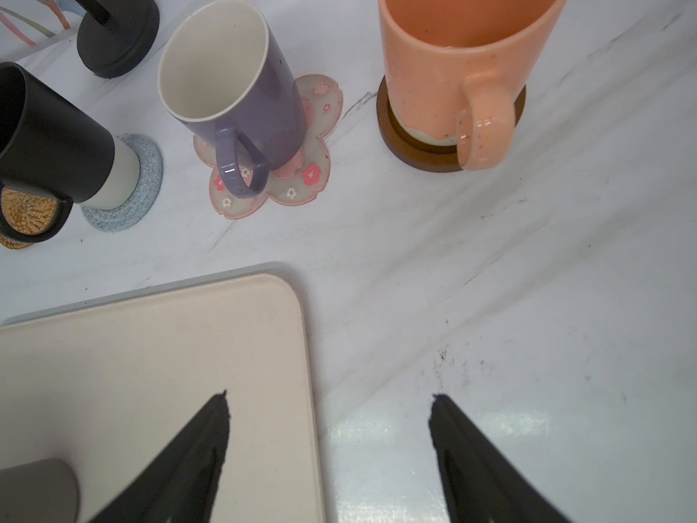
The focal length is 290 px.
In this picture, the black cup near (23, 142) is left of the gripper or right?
left
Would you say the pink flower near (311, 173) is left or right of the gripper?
left
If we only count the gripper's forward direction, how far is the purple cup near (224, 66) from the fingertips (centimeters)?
20.8
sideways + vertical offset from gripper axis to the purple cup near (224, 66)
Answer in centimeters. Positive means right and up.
(-7.9, +10.3)
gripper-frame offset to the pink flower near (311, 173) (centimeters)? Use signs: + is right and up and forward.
(-1.1, +2.6, +19.7)
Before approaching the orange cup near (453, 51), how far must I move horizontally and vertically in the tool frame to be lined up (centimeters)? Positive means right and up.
(+6.1, +10.2)
